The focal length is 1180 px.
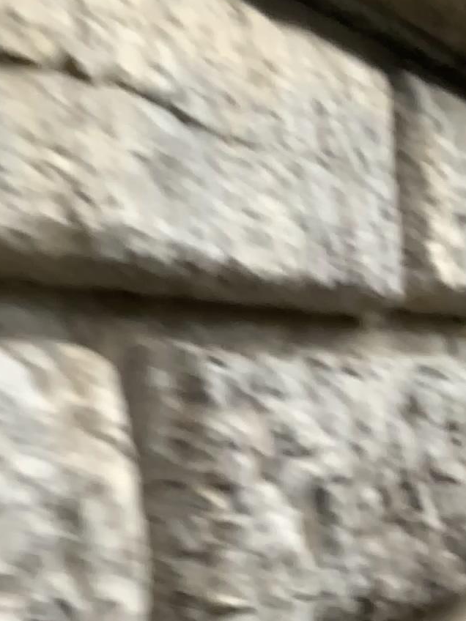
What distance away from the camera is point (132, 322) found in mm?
1252

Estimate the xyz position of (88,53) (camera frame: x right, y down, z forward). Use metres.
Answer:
(-0.13, -0.23, 1.08)

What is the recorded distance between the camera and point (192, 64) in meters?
1.24

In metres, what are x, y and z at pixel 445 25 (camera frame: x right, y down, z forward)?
(0.32, -0.43, 1.86)

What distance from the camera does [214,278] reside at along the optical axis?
4.18 feet

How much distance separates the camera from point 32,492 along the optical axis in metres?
0.96

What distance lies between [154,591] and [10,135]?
1.47 feet

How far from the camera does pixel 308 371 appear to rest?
1.43 metres

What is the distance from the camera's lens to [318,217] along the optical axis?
1.45 meters

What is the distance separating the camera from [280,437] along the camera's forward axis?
50.6 inches

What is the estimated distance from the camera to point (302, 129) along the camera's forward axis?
143cm

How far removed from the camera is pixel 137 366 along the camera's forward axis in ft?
3.88

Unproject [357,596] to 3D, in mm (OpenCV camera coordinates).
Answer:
(154, 353, 1448)
